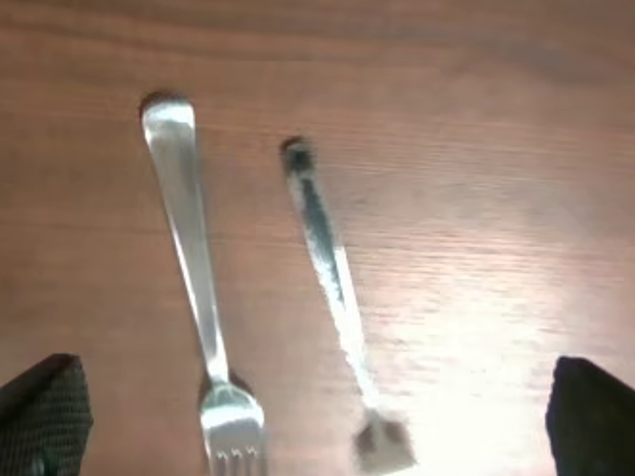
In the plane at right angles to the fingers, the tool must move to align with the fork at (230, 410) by 0.037 metres left and 0.143 metres down.
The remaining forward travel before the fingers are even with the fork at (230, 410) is 0.130 metres.
